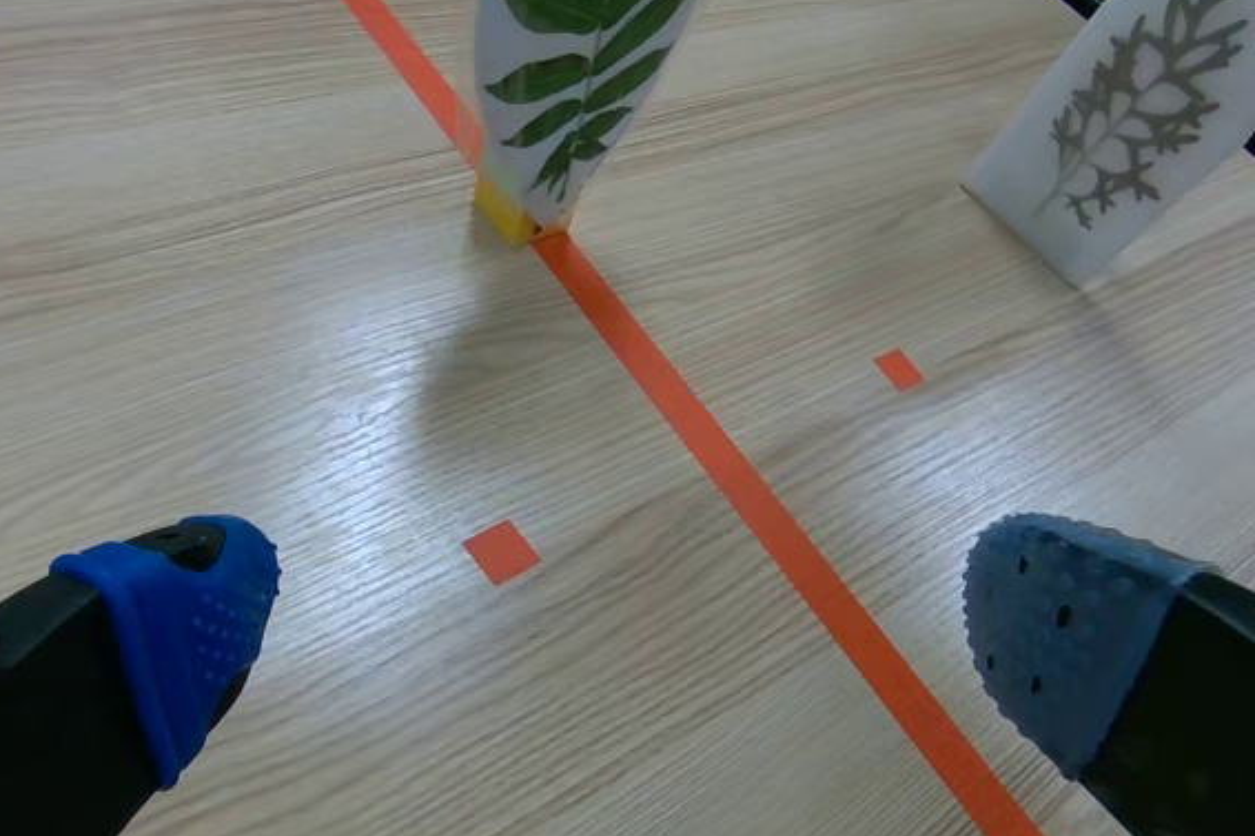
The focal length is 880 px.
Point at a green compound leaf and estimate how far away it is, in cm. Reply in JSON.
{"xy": [562, 3], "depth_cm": 26.3}
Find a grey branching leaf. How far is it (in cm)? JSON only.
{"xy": [1154, 67], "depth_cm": 38.8}
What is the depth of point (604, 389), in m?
0.35
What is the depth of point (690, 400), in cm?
35.5
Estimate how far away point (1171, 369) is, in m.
0.43
